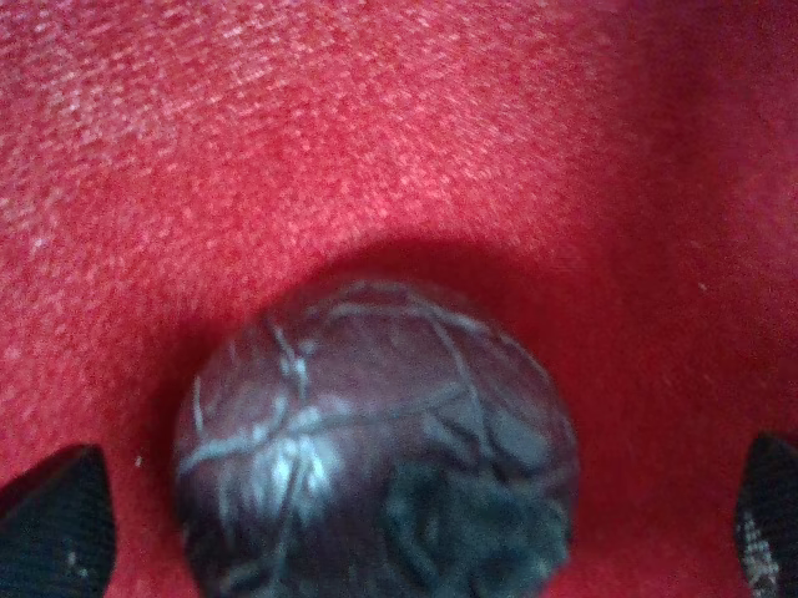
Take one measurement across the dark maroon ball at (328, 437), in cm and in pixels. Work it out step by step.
Physical span ≈ 5.8 cm
Opposite edges: (176, 437), (575, 437)
Apparent span = 575 - 176 = 399 px
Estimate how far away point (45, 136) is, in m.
0.13
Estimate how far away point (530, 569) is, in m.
0.10
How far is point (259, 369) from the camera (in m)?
0.10
